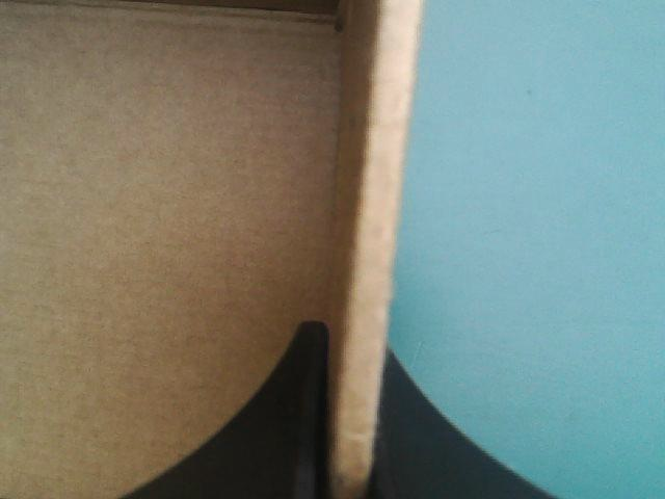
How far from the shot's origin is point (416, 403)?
0.278 feet

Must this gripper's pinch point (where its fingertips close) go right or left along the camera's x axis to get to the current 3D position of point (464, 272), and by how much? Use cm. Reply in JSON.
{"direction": "right", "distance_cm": 5.8}

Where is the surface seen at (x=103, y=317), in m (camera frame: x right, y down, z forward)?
(-0.069, 0.028, 0.157)

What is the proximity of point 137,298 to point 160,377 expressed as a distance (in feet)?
0.08

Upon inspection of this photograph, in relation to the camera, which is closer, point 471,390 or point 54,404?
point 54,404

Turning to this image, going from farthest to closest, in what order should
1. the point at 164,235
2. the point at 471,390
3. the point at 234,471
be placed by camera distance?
the point at 471,390 > the point at 164,235 > the point at 234,471

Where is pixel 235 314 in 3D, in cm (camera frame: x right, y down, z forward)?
(-2.9, 2.7, 15.8)

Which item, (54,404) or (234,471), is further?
(54,404)

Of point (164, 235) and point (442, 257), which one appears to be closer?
point (164, 235)

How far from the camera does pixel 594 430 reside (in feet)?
0.74

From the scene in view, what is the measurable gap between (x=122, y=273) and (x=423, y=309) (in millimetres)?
128

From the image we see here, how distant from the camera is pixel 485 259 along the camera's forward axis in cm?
22.9

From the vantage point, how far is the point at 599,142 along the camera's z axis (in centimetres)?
23.3

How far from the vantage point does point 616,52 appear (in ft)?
0.78

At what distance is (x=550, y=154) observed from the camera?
0.23 m

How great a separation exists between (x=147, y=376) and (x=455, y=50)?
18.8 cm

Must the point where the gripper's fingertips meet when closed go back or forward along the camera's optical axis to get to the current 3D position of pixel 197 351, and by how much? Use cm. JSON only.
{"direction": "forward", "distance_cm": 3.6}

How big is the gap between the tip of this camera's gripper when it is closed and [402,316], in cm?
10.8

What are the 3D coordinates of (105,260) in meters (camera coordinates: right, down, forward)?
(-0.068, 0.011, 0.155)

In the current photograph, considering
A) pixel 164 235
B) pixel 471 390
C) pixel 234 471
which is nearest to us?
pixel 234 471

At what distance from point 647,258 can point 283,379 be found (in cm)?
20.3

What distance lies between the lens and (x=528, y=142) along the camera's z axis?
234 millimetres

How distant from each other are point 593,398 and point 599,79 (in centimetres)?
14.2

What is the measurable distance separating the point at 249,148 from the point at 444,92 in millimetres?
119

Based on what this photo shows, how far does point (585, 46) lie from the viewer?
0.24 meters

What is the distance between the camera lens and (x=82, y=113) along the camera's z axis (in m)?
0.15

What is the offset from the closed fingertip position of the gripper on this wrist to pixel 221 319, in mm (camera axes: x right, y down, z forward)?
(-35, -3, 36)
